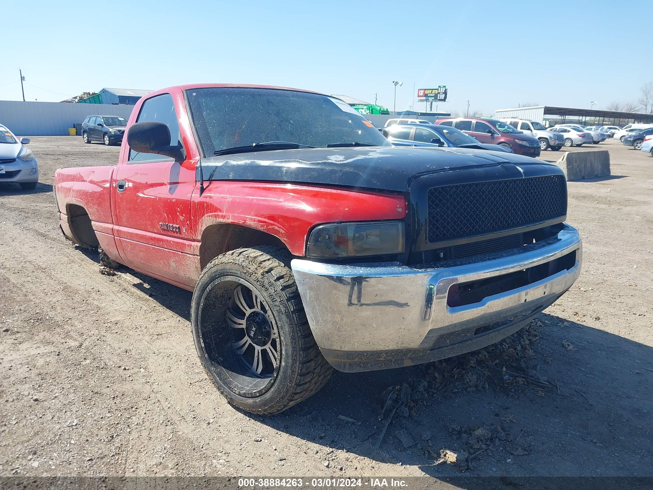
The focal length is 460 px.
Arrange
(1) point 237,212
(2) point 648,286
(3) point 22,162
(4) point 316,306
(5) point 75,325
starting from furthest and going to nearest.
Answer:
1. (3) point 22,162
2. (2) point 648,286
3. (5) point 75,325
4. (1) point 237,212
5. (4) point 316,306

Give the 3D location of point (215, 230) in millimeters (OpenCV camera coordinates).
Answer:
(-682, -88, 2795)

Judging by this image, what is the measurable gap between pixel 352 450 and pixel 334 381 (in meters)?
0.63

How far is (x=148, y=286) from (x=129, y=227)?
109cm

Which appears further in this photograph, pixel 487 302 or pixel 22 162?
pixel 22 162

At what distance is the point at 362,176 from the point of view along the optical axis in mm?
2074

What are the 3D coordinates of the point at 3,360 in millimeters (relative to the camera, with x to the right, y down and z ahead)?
(-2154, 766, 3039)

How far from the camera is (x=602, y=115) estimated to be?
6119 cm

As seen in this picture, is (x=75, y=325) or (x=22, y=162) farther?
(x=22, y=162)

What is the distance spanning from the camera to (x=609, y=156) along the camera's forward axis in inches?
579

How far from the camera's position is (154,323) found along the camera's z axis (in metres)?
3.65

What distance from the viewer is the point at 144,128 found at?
9.29 feet

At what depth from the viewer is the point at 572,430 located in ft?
7.84

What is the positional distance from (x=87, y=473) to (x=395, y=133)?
39.8 feet

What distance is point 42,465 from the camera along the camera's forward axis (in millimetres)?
2088

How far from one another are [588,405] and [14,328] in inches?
158

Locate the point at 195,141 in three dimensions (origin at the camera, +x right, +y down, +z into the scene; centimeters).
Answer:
(-85, -67, 295)

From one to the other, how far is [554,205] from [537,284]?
0.67 metres

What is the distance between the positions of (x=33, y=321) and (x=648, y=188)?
45.0 feet

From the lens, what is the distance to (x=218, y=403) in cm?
262

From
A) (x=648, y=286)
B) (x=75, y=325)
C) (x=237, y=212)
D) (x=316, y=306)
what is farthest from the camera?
(x=648, y=286)

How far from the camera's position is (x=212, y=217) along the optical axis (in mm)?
2656

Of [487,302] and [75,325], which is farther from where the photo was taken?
[75,325]
